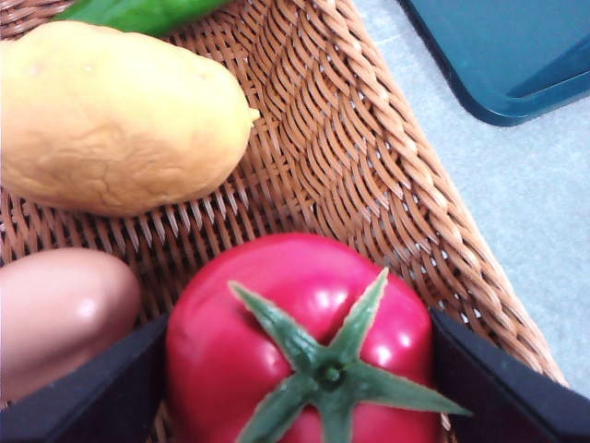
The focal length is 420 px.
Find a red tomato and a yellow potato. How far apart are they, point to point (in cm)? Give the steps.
Red tomato: at (304, 351), depth ≈ 8.6 cm
Yellow potato: at (112, 121), depth ≈ 13.0 cm
Gap in the image plane ≈ 8.2 cm
Depth gap = 13.0 - 8.6 = 4.4 cm
Distance = sqrt(gap in the image plane^2 + depth gap^2) = sqrt(8.2^2 + 4.4^2) = 9.3 cm
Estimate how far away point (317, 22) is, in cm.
16.0
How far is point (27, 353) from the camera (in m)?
0.126
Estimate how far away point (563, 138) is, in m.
0.223
